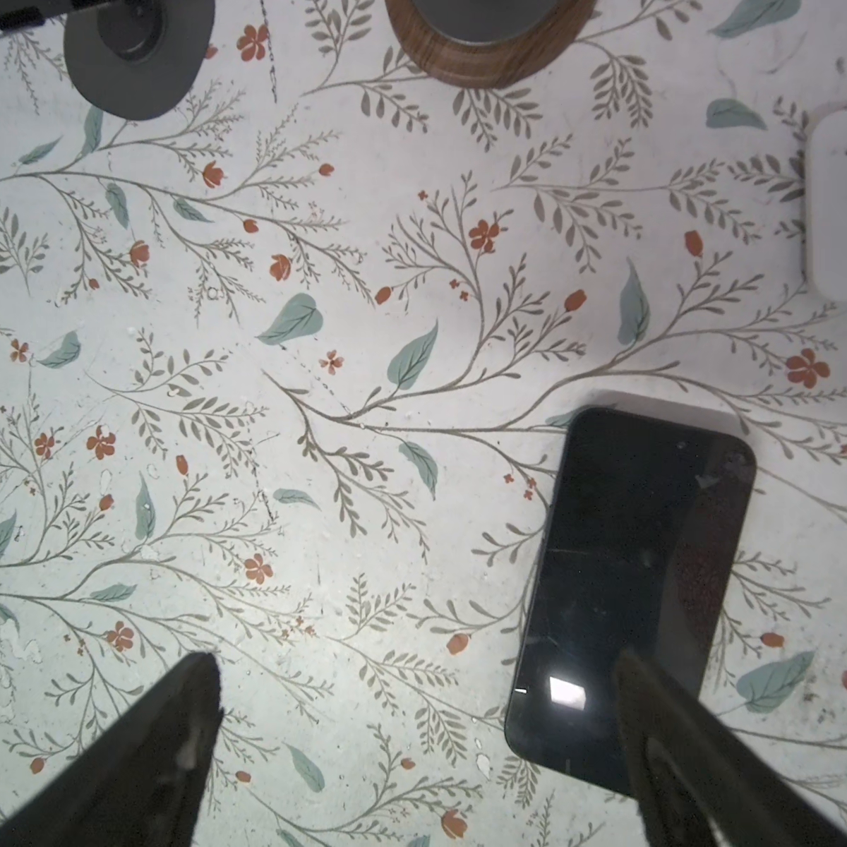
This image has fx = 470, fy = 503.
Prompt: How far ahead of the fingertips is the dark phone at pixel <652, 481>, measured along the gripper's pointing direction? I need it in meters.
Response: roughly 0.095 m

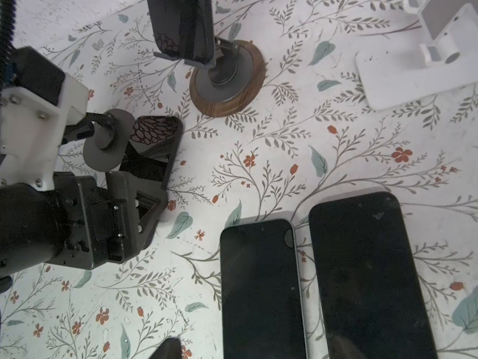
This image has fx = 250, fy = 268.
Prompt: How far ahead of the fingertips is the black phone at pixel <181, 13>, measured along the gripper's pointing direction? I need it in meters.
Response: roughly 0.196 m

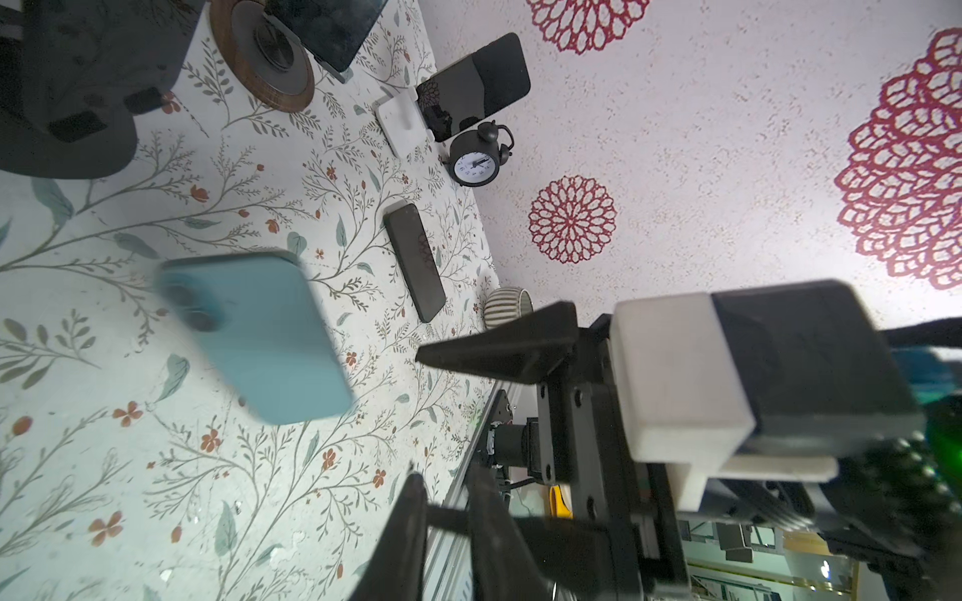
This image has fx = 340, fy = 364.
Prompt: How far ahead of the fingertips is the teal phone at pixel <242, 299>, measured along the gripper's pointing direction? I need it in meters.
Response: roughly 0.099 m

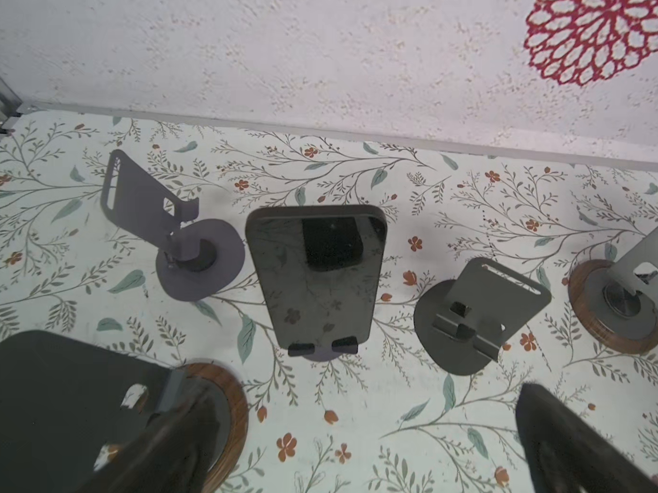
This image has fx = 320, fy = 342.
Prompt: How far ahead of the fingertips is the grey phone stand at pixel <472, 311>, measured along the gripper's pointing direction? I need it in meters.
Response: roughly 0.134 m

